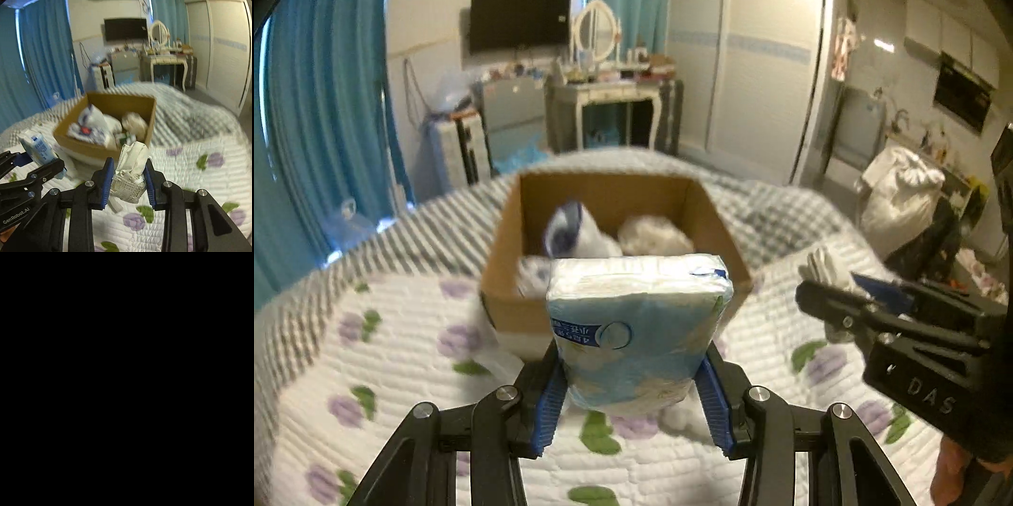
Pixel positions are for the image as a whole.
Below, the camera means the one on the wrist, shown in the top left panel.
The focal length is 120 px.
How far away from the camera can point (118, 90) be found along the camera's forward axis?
586 millimetres

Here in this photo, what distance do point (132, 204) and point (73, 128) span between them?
0.723 feet

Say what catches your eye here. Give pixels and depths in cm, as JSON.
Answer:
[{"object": "box", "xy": [109, 151], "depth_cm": 21.3}]

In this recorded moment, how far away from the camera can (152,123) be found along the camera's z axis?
26.9 centimetres

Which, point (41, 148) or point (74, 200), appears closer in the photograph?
point (74, 200)

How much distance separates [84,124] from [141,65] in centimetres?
191.6

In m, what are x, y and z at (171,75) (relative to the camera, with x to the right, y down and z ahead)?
(0.923, -1.044, 2.172)

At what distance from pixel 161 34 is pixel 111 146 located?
91.90 inches

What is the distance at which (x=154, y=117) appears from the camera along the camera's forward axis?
29.2 cm

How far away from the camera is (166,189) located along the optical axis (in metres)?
0.067

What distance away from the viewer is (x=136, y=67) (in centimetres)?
172.3

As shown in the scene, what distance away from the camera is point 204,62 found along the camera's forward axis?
1.709m

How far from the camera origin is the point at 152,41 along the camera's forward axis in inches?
67.70

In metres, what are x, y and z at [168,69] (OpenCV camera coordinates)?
(0.843, -1.129, 2.092)

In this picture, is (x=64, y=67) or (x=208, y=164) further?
(x=64, y=67)

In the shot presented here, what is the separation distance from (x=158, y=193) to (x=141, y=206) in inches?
7.60

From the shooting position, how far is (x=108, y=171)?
3.60 inches
